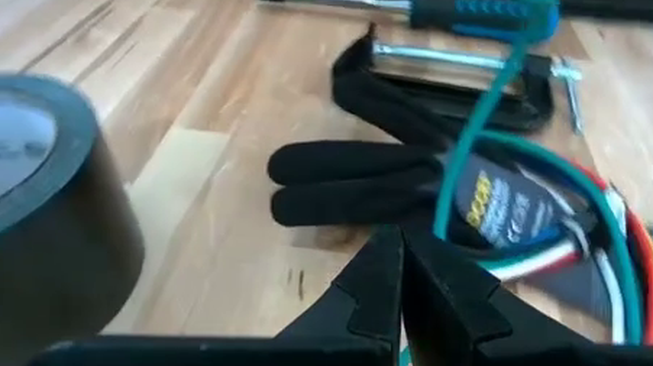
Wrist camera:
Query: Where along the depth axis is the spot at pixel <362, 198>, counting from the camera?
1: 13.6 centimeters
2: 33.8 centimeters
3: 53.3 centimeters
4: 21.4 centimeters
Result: 4: 21.4 centimeters
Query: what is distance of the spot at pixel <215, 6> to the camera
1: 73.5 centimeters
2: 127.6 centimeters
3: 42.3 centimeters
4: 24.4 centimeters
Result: 3: 42.3 centimeters
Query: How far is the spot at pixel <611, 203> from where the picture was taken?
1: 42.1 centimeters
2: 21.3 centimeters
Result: 2: 21.3 centimeters
